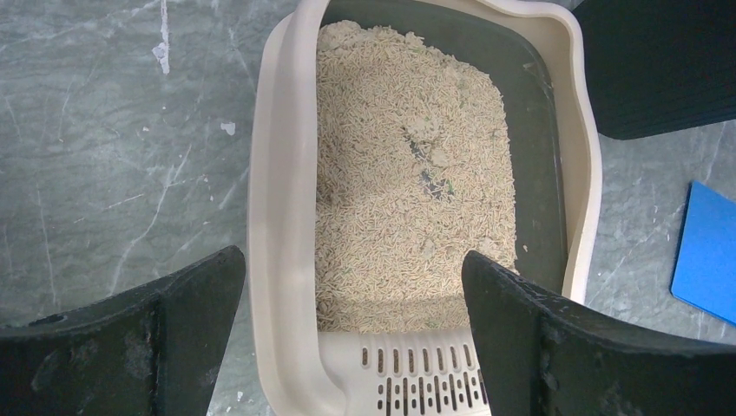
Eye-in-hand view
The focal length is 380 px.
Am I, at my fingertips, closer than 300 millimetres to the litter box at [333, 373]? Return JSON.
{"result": true}
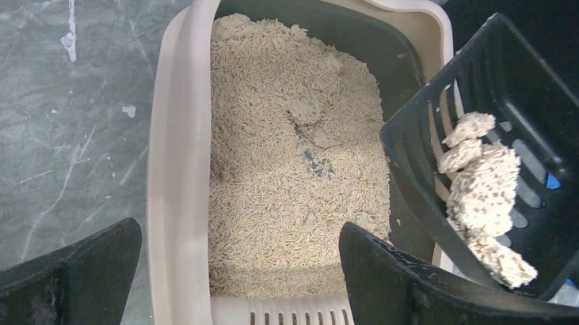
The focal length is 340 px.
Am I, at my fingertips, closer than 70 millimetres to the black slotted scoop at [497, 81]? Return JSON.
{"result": false}
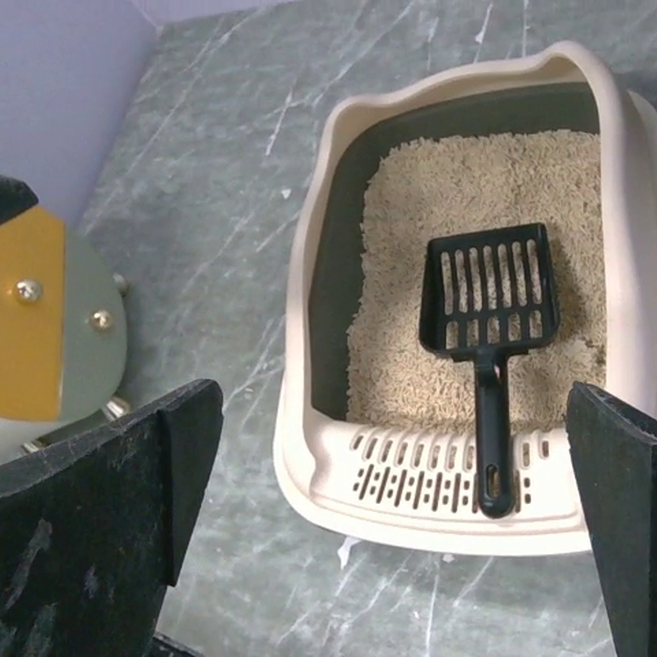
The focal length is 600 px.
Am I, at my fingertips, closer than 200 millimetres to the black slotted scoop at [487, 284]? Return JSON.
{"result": false}
